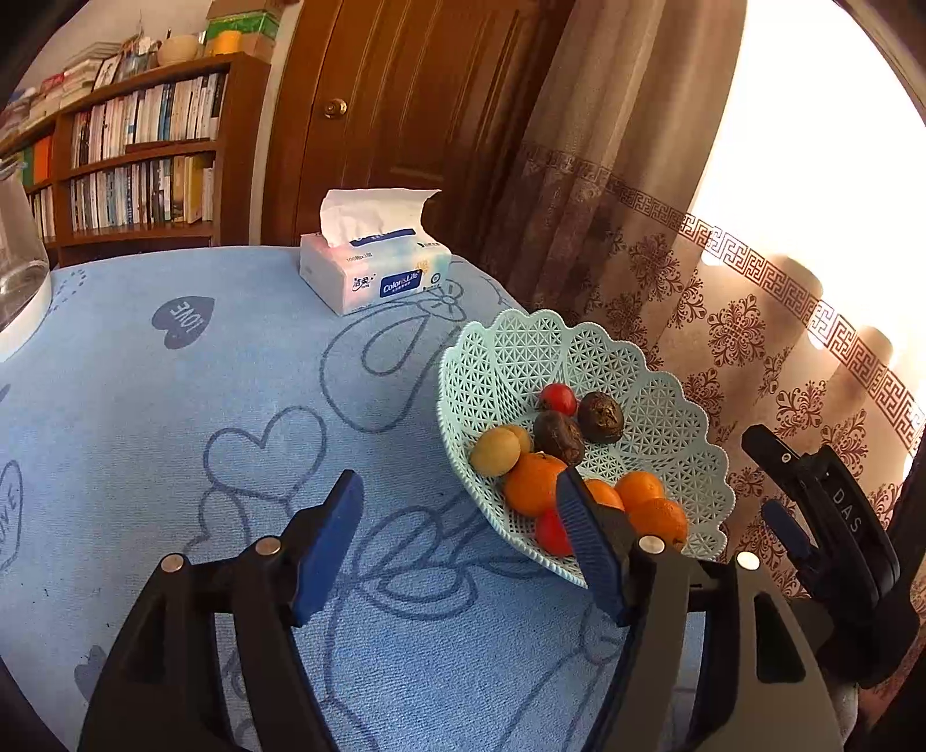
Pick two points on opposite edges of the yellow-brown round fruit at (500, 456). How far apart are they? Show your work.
Actual span ≈ 2.4 cm
Edge pixels: (478, 439), (513, 466)
Span in the image = √((513 - 478)² + (466 - 439)²) = 44 px
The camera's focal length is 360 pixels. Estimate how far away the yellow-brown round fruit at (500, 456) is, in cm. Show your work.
Distance from the camera = focal length × actual span / span in the image = 360 × 2.4 / 44 = 19.6 cm
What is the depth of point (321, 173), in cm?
94.0
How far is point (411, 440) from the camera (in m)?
0.21
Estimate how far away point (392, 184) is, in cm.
100.9
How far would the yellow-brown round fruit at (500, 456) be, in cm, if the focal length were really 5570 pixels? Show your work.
Distance from the camera = focal length × actual span / span in the image = 5570 × 2.4 / 44 = 303.8 cm
